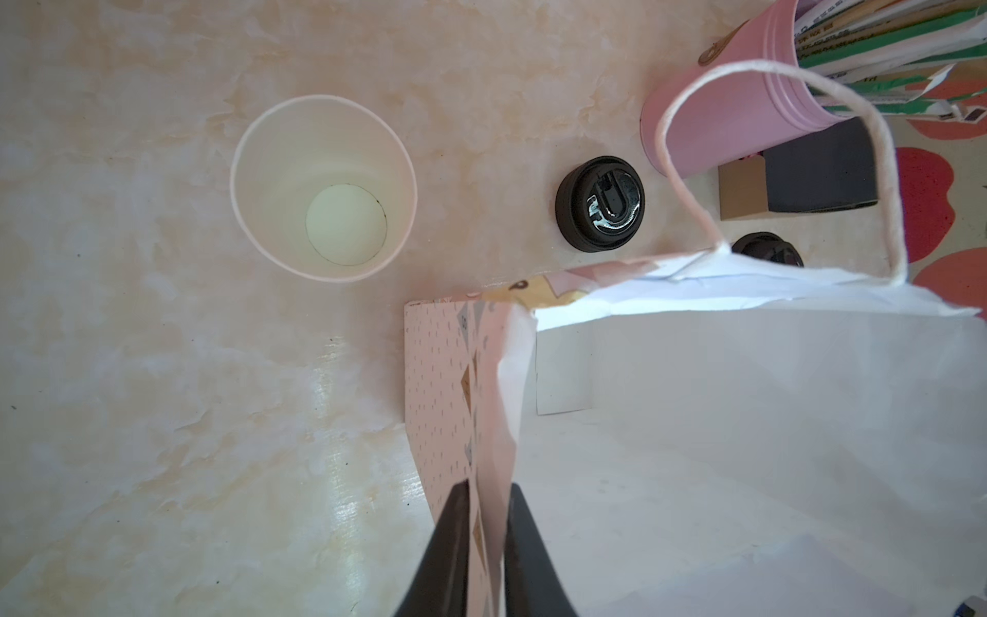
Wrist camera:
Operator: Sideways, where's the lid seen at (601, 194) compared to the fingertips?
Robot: Centering the tool tip on the lid seen at (601, 194) calls for a sideways translation of 12.0cm to the right.
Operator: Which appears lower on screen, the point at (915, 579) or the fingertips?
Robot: In the picture, the point at (915, 579) appears lower than the fingertips.
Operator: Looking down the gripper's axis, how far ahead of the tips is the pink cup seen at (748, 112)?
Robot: Counting only the direction the gripper points, the pink cup seen at (748, 112) is ahead of the jaw tips by 27.4cm.
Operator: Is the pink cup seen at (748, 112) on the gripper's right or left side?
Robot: Relative to my fingers, the pink cup seen at (748, 112) is on my right.
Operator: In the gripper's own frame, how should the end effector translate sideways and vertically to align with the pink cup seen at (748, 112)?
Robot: In the gripper frame, pointing the fingers straight at the pink cup seen at (748, 112) calls for a shift of 23.4cm to the right and 9.0cm up.
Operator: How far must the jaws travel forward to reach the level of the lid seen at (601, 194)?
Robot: In the gripper's forward direction, the gap from the tips to the lid seen at (601, 194) measures 28.8cm.
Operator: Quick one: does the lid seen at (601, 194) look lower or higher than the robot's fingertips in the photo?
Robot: The lid seen at (601, 194) is higher in the photo.
